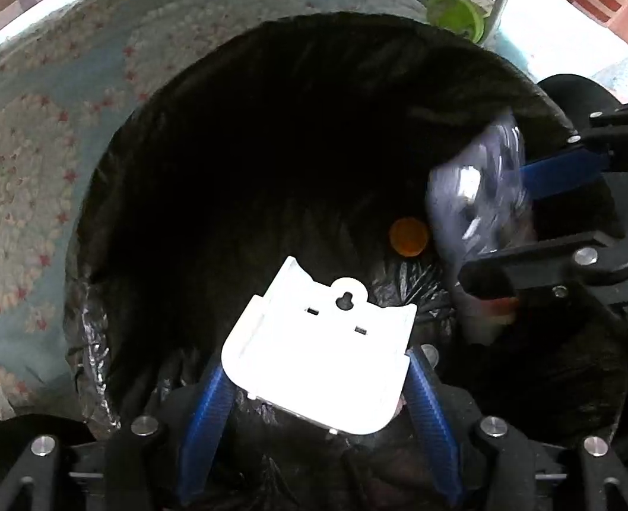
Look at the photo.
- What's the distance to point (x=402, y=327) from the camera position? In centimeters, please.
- Roughly 13.3 centimeters.
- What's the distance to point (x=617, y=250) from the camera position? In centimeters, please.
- Roughly 7.1 centimeters.
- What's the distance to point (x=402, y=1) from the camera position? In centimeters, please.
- Roughly 39.4 centimeters.
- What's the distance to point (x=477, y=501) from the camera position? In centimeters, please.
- Roughly 5.9 centimeters.
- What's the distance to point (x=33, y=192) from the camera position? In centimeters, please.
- Roughly 25.8 centimeters.
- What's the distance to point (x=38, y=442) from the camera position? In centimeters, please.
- Roughly 5.8 centimeters.
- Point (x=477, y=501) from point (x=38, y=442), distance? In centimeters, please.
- Roughly 10.0 centimeters in a straight line.
